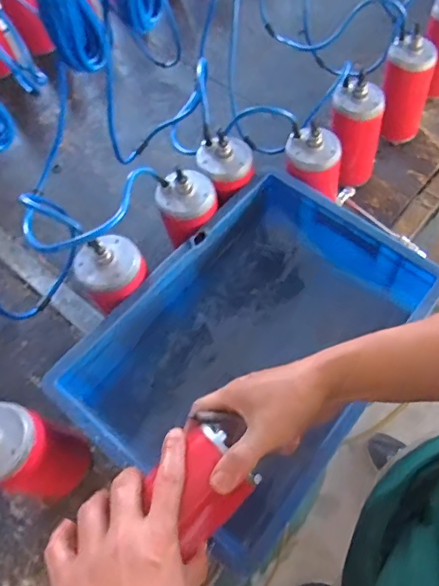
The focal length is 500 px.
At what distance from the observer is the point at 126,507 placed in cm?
42.4

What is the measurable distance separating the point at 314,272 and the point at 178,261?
0.655ft

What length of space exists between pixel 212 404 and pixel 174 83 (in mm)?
745

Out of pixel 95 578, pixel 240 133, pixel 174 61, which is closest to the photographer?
pixel 95 578

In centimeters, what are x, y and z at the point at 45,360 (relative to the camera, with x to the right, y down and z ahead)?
(-23.6, 9.0, 75.0)

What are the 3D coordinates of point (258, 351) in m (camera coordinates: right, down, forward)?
(0.057, 0.077, 0.676)

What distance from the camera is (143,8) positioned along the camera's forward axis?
1.806 ft

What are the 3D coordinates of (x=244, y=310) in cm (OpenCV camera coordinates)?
(3.7, 2.2, 67.9)

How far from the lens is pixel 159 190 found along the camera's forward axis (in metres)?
0.639

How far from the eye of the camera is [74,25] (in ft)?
1.670

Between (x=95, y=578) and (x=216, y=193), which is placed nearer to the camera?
(x=95, y=578)

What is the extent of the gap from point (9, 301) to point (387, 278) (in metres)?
0.546

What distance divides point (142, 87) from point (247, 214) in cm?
44.6

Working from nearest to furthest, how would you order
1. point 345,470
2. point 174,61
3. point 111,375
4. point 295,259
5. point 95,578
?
point 95,578 → point 111,375 → point 295,259 → point 174,61 → point 345,470

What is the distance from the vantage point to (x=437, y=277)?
0.567m

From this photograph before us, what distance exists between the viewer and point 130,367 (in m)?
0.627

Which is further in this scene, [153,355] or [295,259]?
[295,259]

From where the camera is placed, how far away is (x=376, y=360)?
1.388 ft

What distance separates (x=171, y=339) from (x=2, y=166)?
50.9 cm

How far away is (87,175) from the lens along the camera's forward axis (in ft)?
2.967

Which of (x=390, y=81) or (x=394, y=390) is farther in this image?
(x=390, y=81)

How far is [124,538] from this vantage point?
0.402 m

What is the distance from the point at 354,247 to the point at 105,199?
46.3cm
